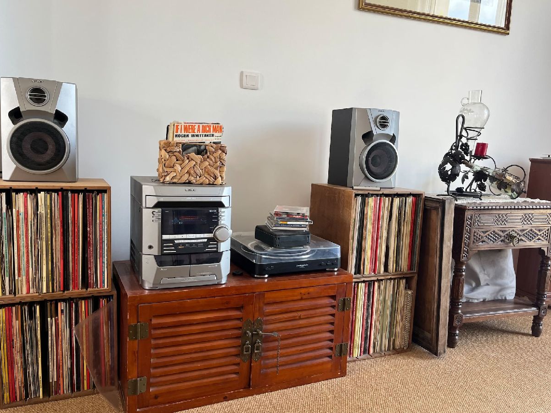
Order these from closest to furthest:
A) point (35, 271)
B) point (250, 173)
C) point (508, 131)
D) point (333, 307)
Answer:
point (35, 271) < point (333, 307) < point (250, 173) < point (508, 131)

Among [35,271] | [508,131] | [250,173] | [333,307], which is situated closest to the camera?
[35,271]

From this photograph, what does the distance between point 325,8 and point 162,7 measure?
31.9 inches

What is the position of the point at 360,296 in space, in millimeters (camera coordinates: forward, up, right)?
(2041, -418, 394)

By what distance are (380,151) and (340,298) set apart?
2.26 ft

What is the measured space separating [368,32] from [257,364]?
1.74 metres

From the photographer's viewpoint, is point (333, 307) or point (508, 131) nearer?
point (333, 307)

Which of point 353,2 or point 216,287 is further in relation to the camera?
point 353,2

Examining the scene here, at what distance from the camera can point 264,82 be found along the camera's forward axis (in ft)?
7.06

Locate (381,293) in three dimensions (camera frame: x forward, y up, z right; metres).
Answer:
(2.09, -0.41, 0.50)

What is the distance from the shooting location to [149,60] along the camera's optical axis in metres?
1.94

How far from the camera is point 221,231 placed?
1.59 metres

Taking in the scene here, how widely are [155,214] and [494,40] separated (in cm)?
231

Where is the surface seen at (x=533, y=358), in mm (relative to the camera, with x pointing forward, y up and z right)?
(2121, -732, 1244)

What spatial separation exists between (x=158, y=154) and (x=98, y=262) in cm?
62

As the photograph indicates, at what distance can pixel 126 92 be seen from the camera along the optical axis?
1.93m

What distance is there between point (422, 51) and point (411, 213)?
100 cm

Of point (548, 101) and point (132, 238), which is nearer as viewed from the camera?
point (132, 238)

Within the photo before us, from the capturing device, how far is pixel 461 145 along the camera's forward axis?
7.87 ft

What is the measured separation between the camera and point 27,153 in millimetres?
1522

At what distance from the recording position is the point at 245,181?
2.19 metres

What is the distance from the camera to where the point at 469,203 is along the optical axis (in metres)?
2.12

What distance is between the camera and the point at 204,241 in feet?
5.23
